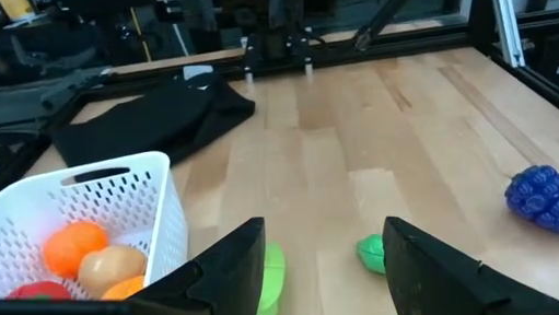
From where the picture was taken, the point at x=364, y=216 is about 0.338 metres away.
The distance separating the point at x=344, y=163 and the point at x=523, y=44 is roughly 0.481 metres.
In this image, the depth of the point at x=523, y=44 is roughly 0.631 metres.
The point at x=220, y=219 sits 0.365 metres from the camera.
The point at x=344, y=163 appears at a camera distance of 0.410 metres.
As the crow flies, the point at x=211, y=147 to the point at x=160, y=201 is 0.223 metres.
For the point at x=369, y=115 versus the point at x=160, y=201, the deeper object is the point at x=369, y=115.
